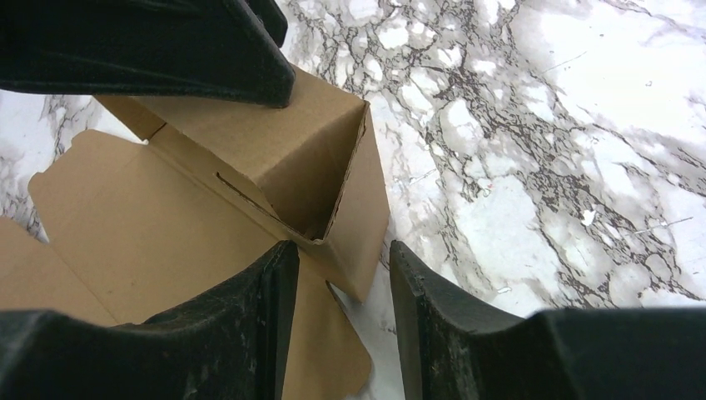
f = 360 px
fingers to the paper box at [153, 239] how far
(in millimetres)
Looks like 140 mm.
